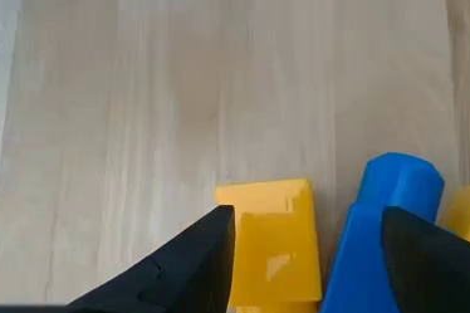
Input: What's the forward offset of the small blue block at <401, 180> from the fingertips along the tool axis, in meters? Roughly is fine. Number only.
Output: 0.02
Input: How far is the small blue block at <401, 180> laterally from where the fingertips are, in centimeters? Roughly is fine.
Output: 3 right
